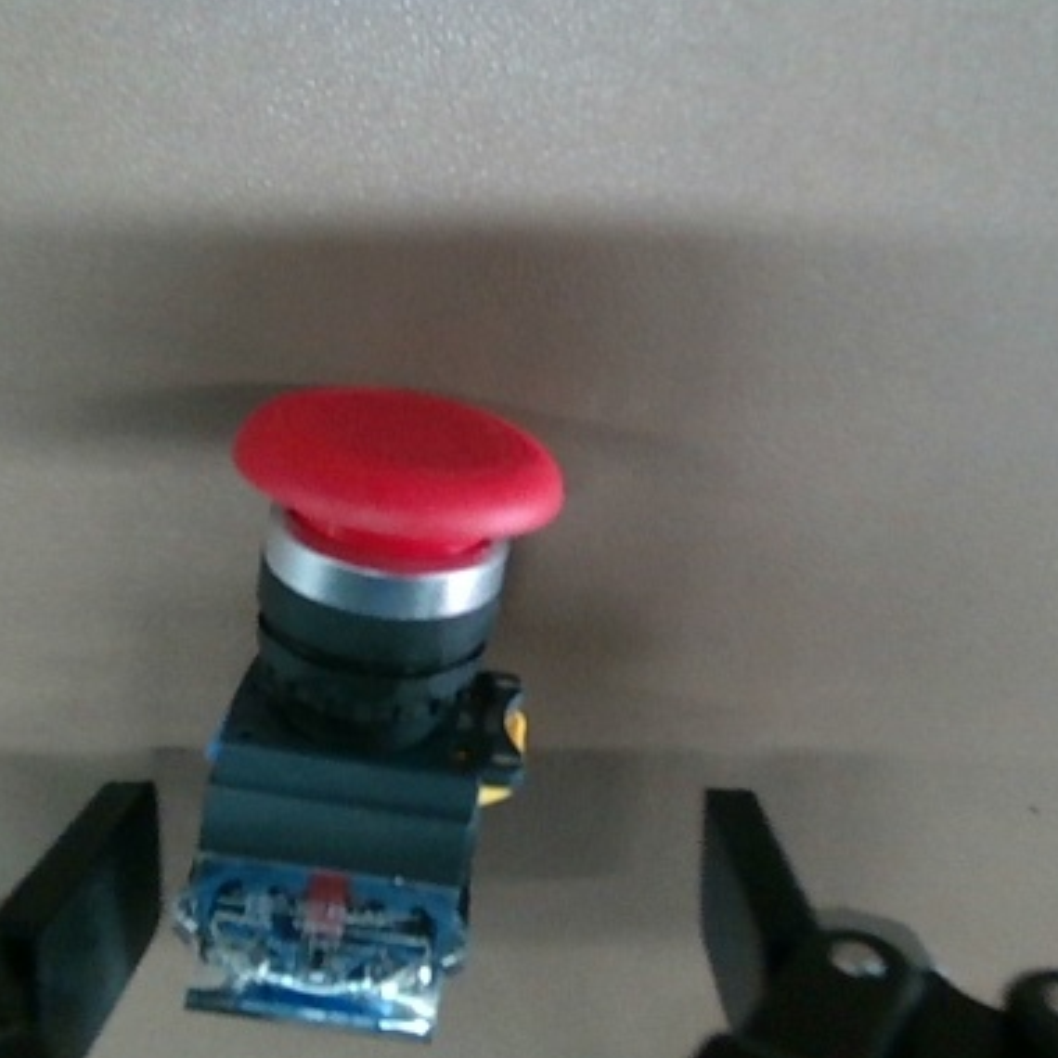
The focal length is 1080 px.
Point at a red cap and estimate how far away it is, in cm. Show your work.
Pixel: (396, 480)
Endpoints: (246, 478), (561, 478)
Size in pixels = 561 - 246 = 315 px
Actual size ≈ 3.6 cm
Depth = focal length * actual size / size in pixels = 1080 * 3.6 / 315 = 12.3 cm
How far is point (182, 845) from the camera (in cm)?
16.3
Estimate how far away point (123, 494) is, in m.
0.15
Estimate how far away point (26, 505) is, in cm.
14.8
